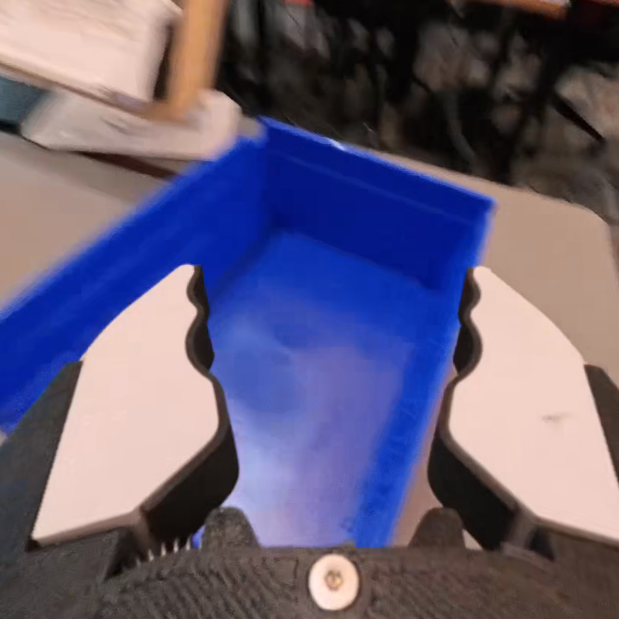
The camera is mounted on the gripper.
Looking at the point at (196, 469) and the point at (324, 294), what sits nearer the lens is the point at (196, 469).
Looking at the point at (528, 511) and the point at (517, 362), what sits nearer the lens is the point at (528, 511).
Looking at the point at (588, 162) and the point at (504, 541), what sits nearer the lens is the point at (504, 541).
The camera sees the point at (407, 151) at a depth of one hundred ninety-three centimetres.
